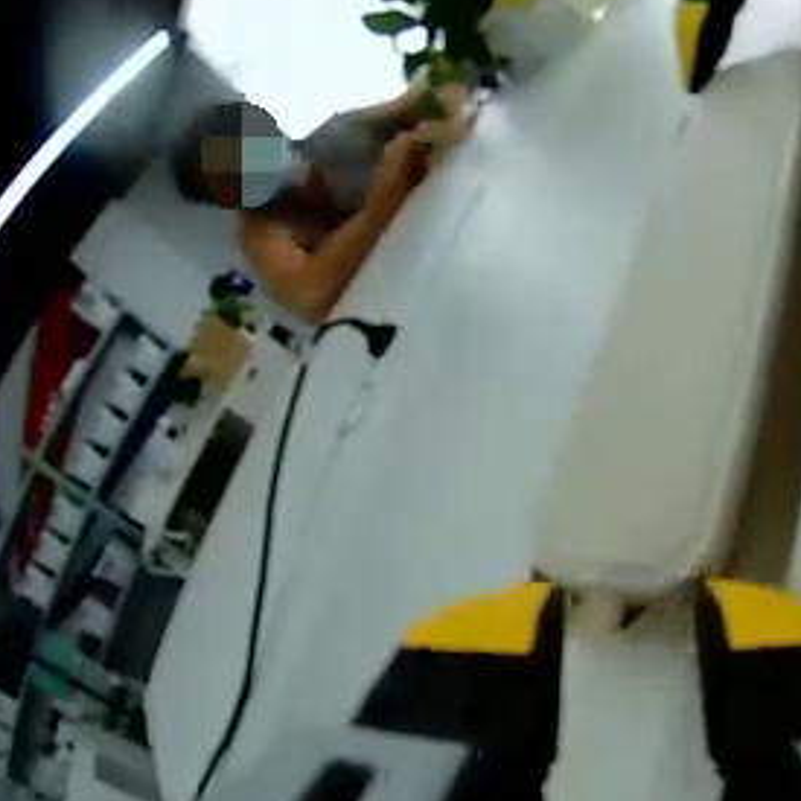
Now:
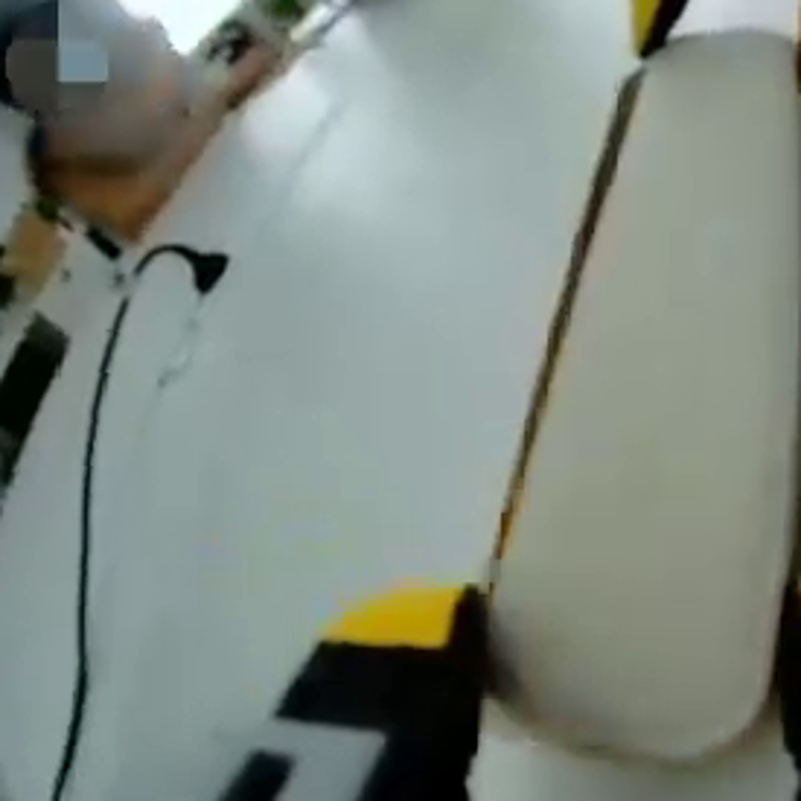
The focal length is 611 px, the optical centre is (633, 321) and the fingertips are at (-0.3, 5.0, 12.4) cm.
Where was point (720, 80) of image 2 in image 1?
[752, 98]
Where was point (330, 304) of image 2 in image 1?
[481, 343]
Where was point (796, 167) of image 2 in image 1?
[798, 163]
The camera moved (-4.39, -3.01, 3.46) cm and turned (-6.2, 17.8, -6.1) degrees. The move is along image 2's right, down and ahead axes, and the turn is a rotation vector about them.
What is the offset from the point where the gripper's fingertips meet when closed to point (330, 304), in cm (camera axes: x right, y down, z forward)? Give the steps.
Match in image 1: (481, 343)
Lens distortion: too large to triangulate
Estimated depth ≈ 28.4 cm
Right of the camera ≈ -15.5 cm
Down from the camera ≈ -0.9 cm
Offset = (right, down, depth) - fingertips = (-15.5, -0.9, 28.4) - (-0.3, 5.0, 12.4) = (-15.2, -5.9, 16.0) cm
Between the fingers? no
